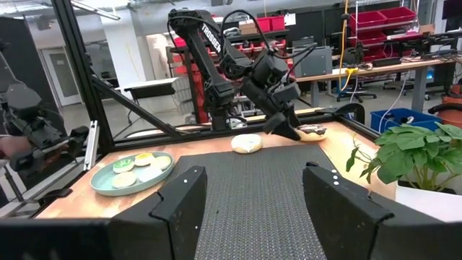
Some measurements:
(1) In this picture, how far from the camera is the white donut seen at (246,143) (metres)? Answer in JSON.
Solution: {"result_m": 0.58}
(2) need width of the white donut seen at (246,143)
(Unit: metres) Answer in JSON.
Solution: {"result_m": 0.08}
